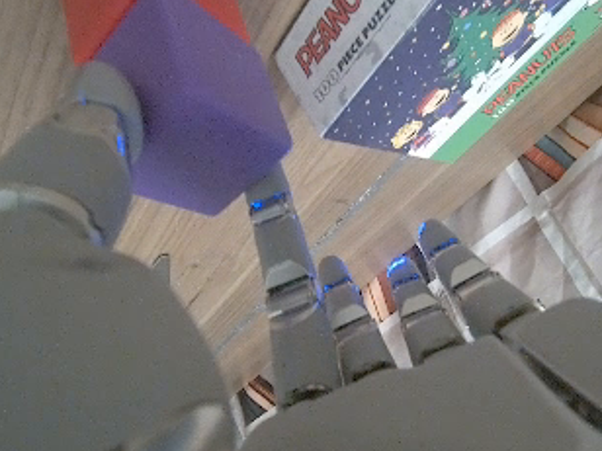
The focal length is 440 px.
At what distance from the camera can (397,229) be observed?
1.931 feet

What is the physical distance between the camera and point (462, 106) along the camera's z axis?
25.8cm

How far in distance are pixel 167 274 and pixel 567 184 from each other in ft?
1.593

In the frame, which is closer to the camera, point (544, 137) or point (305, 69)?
point (305, 69)

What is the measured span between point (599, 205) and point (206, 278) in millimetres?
464

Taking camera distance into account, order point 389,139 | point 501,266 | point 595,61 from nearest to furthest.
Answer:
1. point 389,139
2. point 595,61
3. point 501,266

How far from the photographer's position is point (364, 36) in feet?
0.646

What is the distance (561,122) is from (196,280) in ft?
1.583

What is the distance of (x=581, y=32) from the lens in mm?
251

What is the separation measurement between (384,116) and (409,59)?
0.112ft

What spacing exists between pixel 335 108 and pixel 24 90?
0.127 metres

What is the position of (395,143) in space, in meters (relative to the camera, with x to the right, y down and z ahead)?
(0.057, -0.044, 0.256)

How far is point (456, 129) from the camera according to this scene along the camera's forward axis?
0.278 m

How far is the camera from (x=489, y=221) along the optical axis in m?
0.615

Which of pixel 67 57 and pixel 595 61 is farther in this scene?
pixel 595 61

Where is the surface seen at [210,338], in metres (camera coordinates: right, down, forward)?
(-0.116, 0.139, 0.589)

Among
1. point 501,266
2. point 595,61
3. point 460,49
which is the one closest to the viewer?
point 460,49

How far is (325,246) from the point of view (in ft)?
1.658

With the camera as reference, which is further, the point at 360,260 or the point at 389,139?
the point at 360,260

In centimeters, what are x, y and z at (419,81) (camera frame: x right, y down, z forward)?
(5.9, -6.5, 21.5)

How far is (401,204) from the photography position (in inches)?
20.08

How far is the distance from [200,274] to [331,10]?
0.265m

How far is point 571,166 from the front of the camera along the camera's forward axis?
20.72 inches
